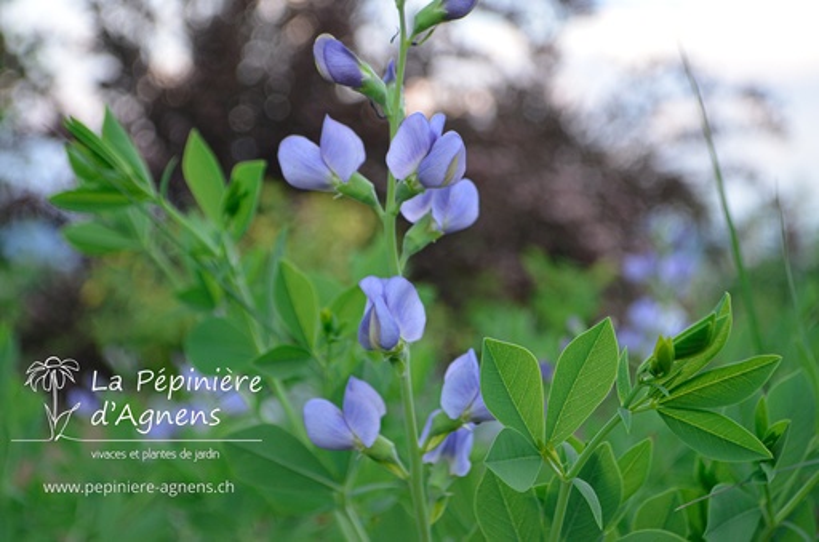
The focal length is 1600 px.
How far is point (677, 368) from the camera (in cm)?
42.0
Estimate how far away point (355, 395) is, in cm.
47.2
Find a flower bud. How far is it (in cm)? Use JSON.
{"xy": [347, 69], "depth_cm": 48.4}
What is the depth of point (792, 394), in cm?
49.3
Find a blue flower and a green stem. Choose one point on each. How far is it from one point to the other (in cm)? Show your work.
Blue flower: at (322, 157), depth ≈ 49.5 cm
Green stem: at (727, 211), depth ≈ 51.2 cm
Offset in the image plane ≈ 12.9 cm
Depth offset = 51.2 - 49.5 = 1.7 cm
Distance = √(offset in the image plane² + depth offset²) = √(12.9² + 1.7²) = 13.0 cm
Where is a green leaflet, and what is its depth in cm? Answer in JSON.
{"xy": [581, 381], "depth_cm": 42.8}
